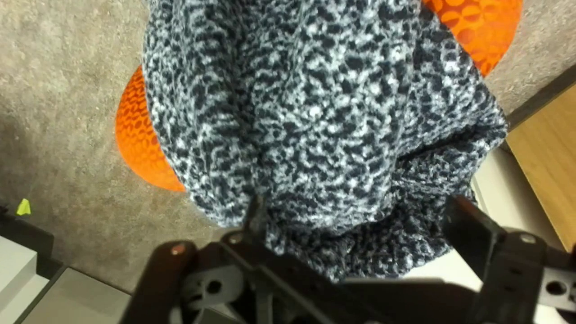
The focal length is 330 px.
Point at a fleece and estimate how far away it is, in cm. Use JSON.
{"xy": [315, 113], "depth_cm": 23.9}
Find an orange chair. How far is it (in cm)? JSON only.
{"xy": [144, 144], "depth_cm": 39.8}
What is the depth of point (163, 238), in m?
2.285
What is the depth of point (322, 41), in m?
0.226
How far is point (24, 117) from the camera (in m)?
1.785
